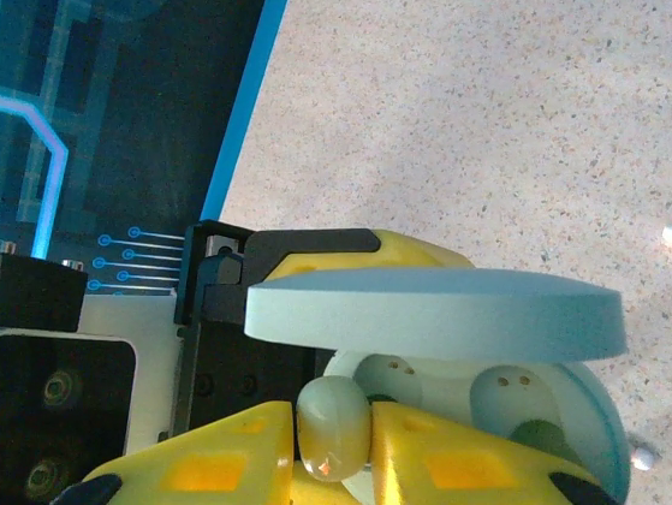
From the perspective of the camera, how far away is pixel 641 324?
0.978 ft

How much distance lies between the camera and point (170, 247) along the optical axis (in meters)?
0.749

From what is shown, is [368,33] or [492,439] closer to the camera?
[492,439]

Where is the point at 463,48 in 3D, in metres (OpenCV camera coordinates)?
(0.112, -0.180, 0.415)

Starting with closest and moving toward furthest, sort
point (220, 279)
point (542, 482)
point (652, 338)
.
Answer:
1. point (542, 482)
2. point (220, 279)
3. point (652, 338)

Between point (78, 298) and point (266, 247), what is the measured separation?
1.88 inches

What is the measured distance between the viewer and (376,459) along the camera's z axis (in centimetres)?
8.3

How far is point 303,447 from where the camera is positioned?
8.7 cm

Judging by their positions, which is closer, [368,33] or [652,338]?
[652,338]

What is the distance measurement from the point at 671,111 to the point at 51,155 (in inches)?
25.66

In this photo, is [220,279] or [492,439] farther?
[220,279]

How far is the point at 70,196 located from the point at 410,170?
469mm

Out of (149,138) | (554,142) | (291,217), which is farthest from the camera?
(149,138)

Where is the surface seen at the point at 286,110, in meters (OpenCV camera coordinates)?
(-0.063, -0.182, 0.598)

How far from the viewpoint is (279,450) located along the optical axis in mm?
74

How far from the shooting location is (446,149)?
41.7 centimetres

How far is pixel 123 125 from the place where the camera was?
63.4 cm

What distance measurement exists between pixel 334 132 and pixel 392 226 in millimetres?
144

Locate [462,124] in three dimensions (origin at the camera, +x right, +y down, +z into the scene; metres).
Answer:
(0.109, -0.111, 0.408)

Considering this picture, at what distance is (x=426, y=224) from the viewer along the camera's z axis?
0.425 meters

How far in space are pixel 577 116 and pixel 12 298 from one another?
359mm

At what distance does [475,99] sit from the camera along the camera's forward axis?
1.316 feet
